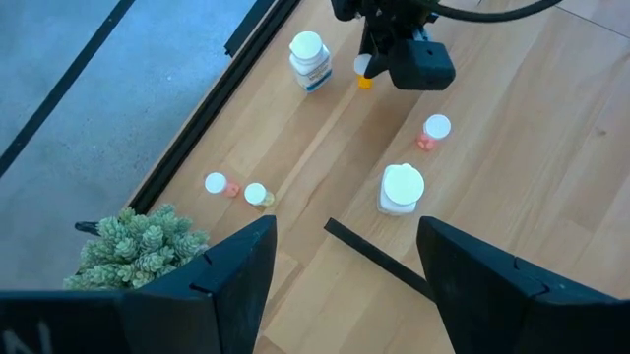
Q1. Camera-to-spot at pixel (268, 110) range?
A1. 0.484 m

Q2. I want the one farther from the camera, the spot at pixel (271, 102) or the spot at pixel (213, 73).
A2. the spot at pixel (213, 73)

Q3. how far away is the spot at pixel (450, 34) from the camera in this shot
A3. 0.469 m

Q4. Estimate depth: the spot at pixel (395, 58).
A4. 0.297 m

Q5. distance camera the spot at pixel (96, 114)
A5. 1.476 m

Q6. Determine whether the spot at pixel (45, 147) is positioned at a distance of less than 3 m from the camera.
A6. yes

